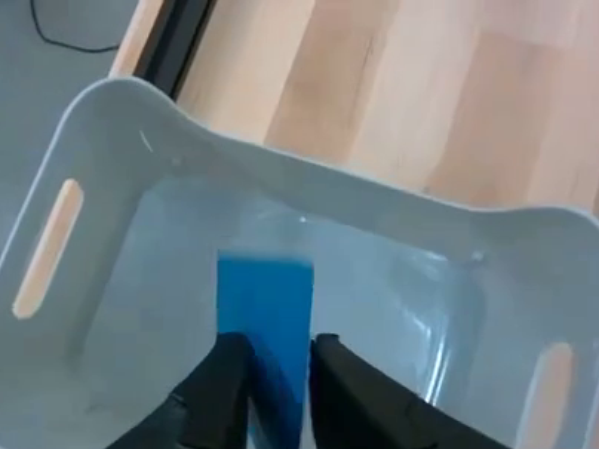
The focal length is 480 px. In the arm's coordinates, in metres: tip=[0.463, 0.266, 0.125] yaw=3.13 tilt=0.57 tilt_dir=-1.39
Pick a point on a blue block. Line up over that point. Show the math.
Blue block: pixel (266, 304)
Where the gripper would land: (279, 354)
Gap right in the picture ≈ -0.002 m
Gap up in the picture ≈ 0.009 m
Picture right, in the arm's axes = (cos(yaw), sin(yaw)) = (cos(3.13), sin(3.13)) = (-1.000, 0.012)
Picture up, in the arm's axes = (-sin(yaw), cos(yaw)) = (-0.012, -1.000)
Move = gap right × picture right + gap up × picture up = -0.002 × (-1.000, 0.012) + 0.009 × (-0.012, -1.000) = (0.002, -0.009) m
Target = tip + move = (0.463, 0.266) + (0.002, -0.009) = (0.465, 0.257) m
Distance to move = √(0.002² + (-0.009)²) = 0.009 m
Lined up before the move (within 0.02 m)? 0.009 < 0.02, so yes
